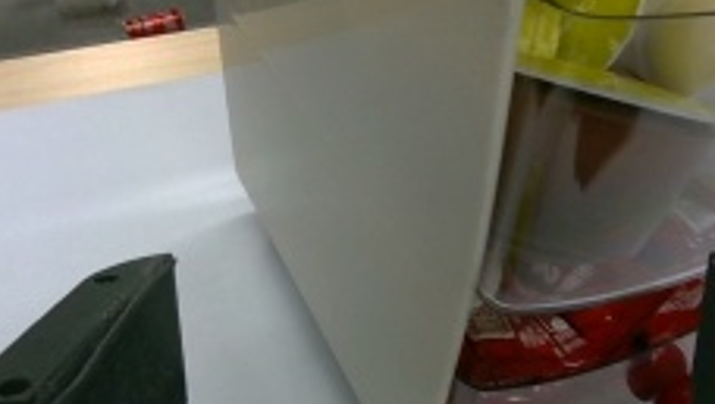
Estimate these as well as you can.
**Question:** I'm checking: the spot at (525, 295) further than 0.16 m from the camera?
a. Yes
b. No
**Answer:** b

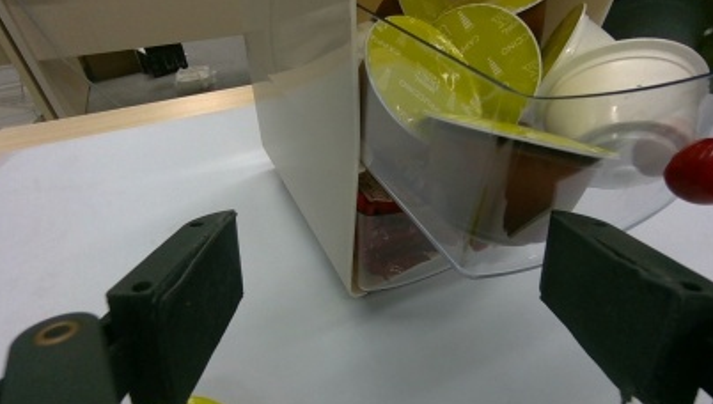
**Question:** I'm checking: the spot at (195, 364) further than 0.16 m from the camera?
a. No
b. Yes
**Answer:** a

